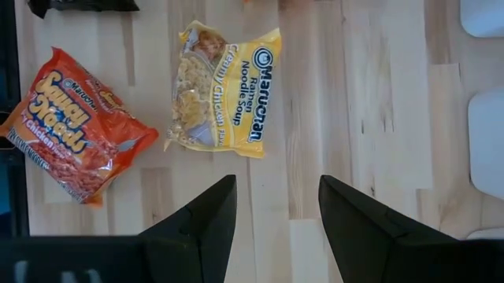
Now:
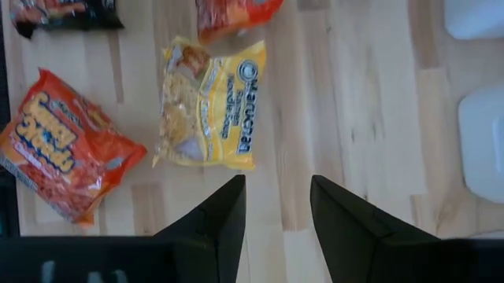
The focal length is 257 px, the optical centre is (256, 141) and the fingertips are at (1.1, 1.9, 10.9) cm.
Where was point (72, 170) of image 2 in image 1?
[84, 150]
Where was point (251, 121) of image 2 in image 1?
[264, 108]
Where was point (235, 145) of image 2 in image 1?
[246, 132]
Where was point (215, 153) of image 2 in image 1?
[226, 139]
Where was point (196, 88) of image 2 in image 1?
[211, 73]
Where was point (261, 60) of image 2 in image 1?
[276, 48]
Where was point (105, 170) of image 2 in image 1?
[116, 151]
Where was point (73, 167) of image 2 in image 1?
[85, 148]
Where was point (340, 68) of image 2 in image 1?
[353, 60]
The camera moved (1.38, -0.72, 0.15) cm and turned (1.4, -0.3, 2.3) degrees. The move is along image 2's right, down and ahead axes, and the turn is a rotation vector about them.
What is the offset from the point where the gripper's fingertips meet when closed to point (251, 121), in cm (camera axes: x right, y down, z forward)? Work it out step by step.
Same point in image 1: (264, 108)
Lens distortion: small
Without the rotation = (264, 108) rotated by (-1.4, 0.3, -2.3) degrees = (264, 114)
Parallax in x = 264 - 251 = 13 px
Pixels from centre = 264 - 256 = 8 px
Depth = (focal length * move right - pixels from centre * move ahead) / parallax = (257 * 1.38 - 8 * 0.15) / 13 = (354.66 - 1.2) / 13 = 353.46 / 13 = 27.2 cm
Right of the camera = (x - centre x) * depth / focal length = (251 - 256) * 27.2 / 257 = -0.5 cm
Down from the camera = (y - centre y) * depth / focal length = (121 - 141) * 27.2 / 257 = -2.1 cm
From the fingertips = (right, down, depth) - fingertips = (-0.5, -2.1, 27.2) - (1.1, 1.9, 10.9) = (-1.6, -4.0, 16.3) cm
If I closed now, would that point be between the fingertips? no
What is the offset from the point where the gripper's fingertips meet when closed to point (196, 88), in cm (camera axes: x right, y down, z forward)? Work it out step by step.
Same point in image 1: (211, 73)
Lens distortion: small
Without the rotation = (211, 73) rotated by (-1.4, 0.3, -2.3) degrees = (210, 82)
Parallax in x = 210 - 196 = 14 px
Pixels from centre = 210 - 256 = -46 px
Depth = (focal length * move right - pixels from centre * move ahead) / parallax = (257 * 1.38 - (-46) * 0.15) / 14 = (354.66 - (-6.9)) / 14 = 361.56 / 14 = 25.8 cm
Right of the camera = (x - centre x) * depth / focal length = (196 - 256) * 25.8 / 257 = -6.0 cm
Down from the camera = (y - centre y) * depth / focal length = (88 - 141) * 25.8 / 257 = -5.3 cm
From the fingertips = (right, down, depth) - fingertips = (-6.0, -5.3, 25.8) - (1.1, 1.9, 10.9) = (-7.1, -7.2, 14.9) cm
If I closed now, would that point be between the fingertips? no
